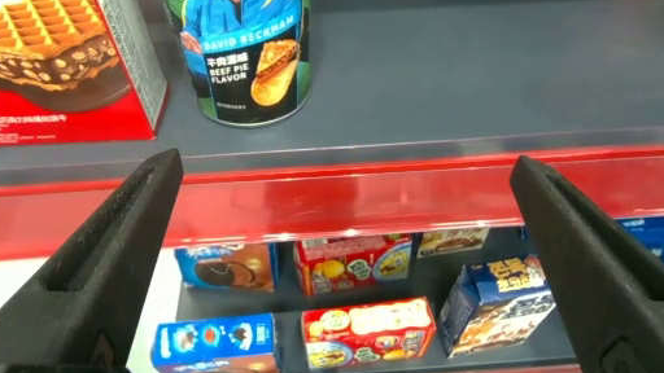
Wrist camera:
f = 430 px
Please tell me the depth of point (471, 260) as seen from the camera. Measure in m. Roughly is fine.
about 0.62 metres

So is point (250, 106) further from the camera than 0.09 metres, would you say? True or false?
true

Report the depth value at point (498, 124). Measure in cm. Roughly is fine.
about 23 centimetres

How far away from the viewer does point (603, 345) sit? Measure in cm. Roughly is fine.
about 9 centimetres

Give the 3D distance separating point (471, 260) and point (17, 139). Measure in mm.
about 559 millimetres

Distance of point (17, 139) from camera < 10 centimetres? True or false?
false

